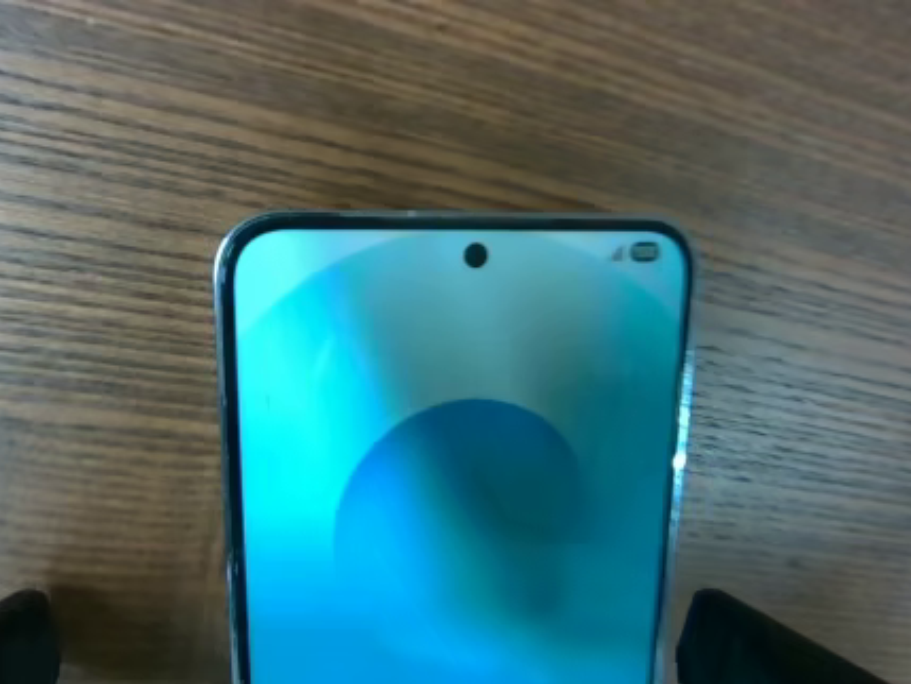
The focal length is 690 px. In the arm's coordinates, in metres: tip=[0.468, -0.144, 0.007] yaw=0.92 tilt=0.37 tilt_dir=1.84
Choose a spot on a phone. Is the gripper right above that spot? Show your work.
Phone: pixel (455, 360)
Spot straight below the gripper: (365, 621)
Error right in the image: about 0.012 m
Error up in the image: about 0.037 m
Image right, in the arm's axes = (cos(yaw), sin(yaw)) = (cos(0.92), sin(0.92)) = (0.606, 0.796)
Image up, in the arm's axes = (-sin(yaw), cos(yaw)) = (-0.796, 0.606)
Move = error right * image right + error up * image up = 0.012 * (0.606, 0.796) + 0.037 * (-0.796, 0.606) = (-0.022, 0.032) m
Target = tip + move = (0.468, -0.144) + (-0.022, 0.032) = (0.446, -0.112) m
Distance to move = sqrt((-0.022)^2 + 0.032^2) = 0.039 m
Lined up (within 0.02 m)? 0.039 >= 0.02, so no
